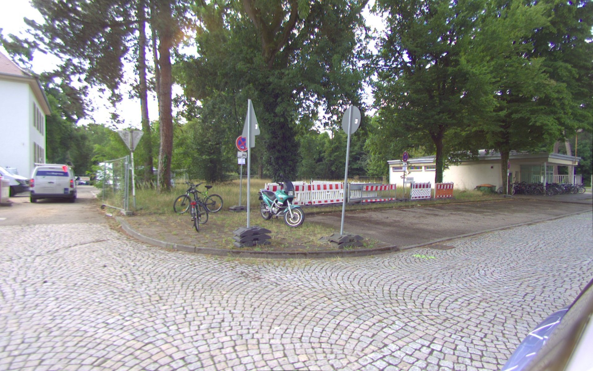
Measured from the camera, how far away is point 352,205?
51.0 feet

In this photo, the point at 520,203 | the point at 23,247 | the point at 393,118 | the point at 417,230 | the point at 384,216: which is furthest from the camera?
the point at 393,118

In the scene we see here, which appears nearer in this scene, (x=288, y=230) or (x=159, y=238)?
(x=159, y=238)

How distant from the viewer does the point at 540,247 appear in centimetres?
714

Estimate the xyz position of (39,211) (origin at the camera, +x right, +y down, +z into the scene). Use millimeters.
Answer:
(-9782, 1100, 11826)

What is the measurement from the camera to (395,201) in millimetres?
17781

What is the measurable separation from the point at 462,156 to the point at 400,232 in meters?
28.6

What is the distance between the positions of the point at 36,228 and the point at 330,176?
55674 mm

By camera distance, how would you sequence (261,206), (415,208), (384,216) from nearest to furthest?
(261,206), (384,216), (415,208)

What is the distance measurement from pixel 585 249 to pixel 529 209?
11.0 metres

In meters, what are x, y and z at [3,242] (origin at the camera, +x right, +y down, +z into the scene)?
(-6.33, 1.26, 6.71)

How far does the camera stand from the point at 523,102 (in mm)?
22352

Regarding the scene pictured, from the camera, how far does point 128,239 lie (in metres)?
7.41

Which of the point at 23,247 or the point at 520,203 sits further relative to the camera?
the point at 520,203

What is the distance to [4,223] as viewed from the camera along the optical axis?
8.82 metres

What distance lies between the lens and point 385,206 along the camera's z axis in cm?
1542

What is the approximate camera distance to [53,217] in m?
10.5

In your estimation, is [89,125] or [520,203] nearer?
[89,125]

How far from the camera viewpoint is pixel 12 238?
7.05 m

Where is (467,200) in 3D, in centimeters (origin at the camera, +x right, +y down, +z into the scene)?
(1136, 116, 1995)

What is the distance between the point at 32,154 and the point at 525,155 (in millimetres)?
46731

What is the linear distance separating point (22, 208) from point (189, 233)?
33.2 feet

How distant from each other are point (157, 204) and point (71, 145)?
80028mm
